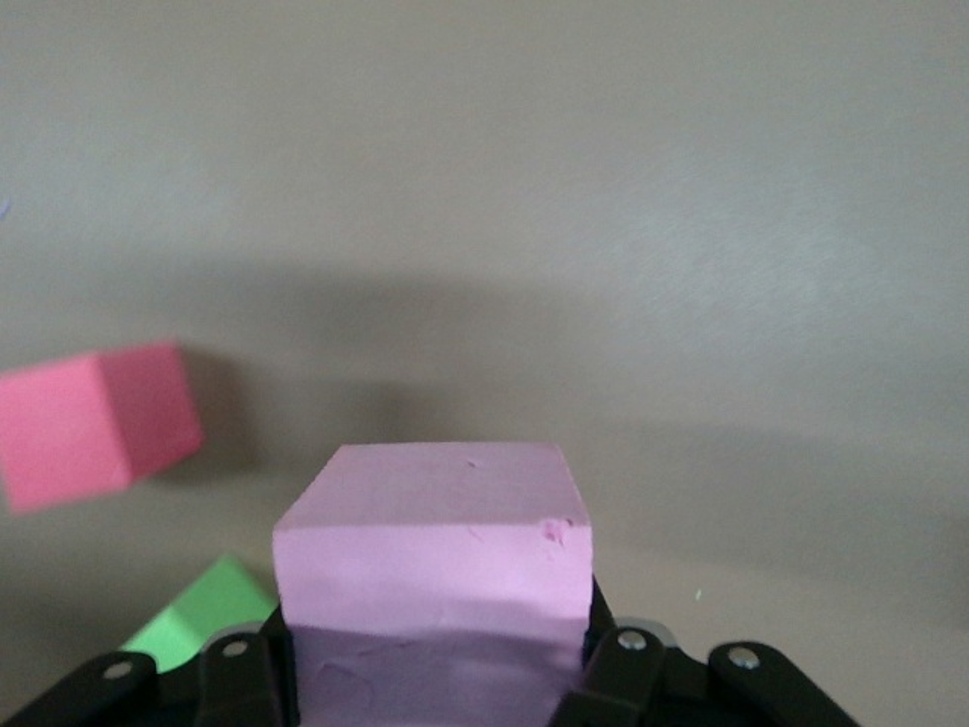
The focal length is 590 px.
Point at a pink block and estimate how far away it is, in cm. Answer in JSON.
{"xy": [435, 561], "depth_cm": 11.6}
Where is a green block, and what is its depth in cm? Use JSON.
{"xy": [223, 599], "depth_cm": 30.2}
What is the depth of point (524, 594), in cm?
11.6
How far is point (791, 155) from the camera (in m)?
0.27
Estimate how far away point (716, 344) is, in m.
0.29
